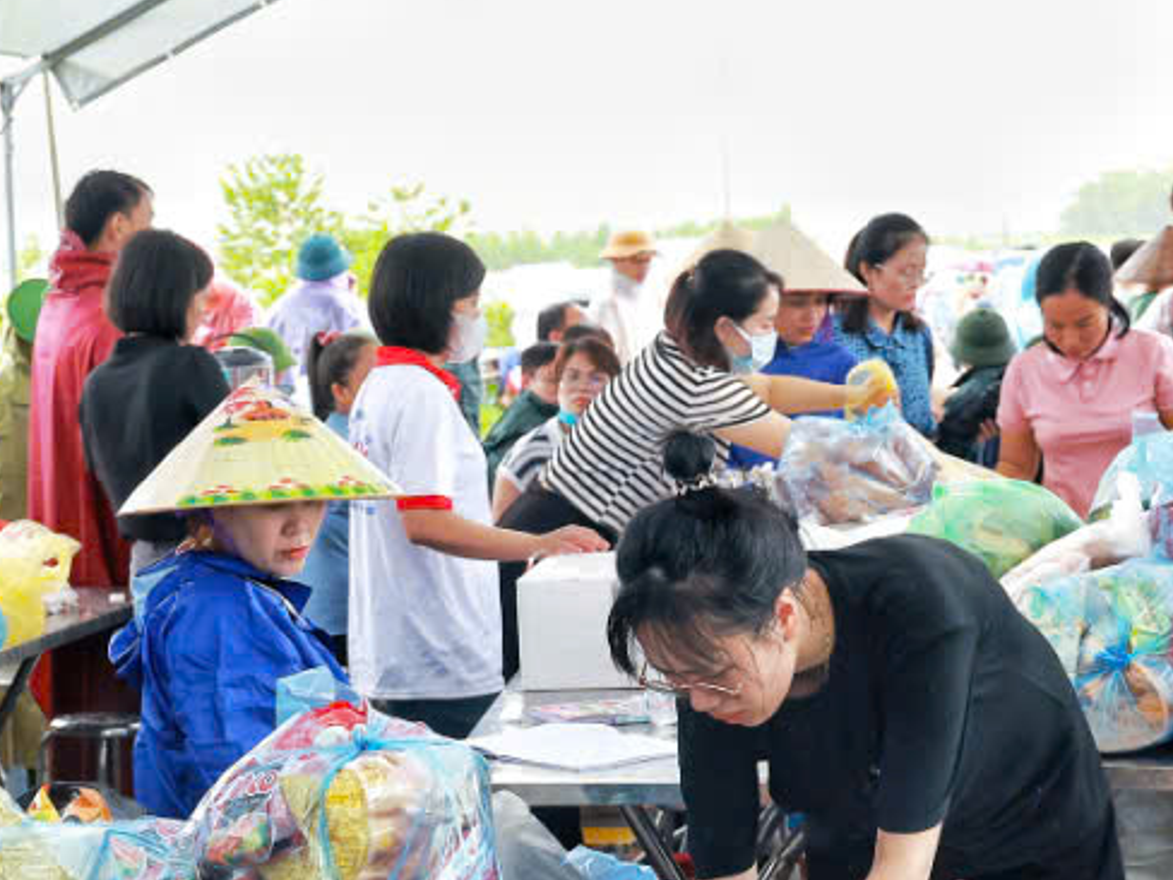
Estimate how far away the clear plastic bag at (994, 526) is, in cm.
451.2
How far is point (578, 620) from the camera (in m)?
4.346
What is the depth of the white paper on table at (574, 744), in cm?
400.0
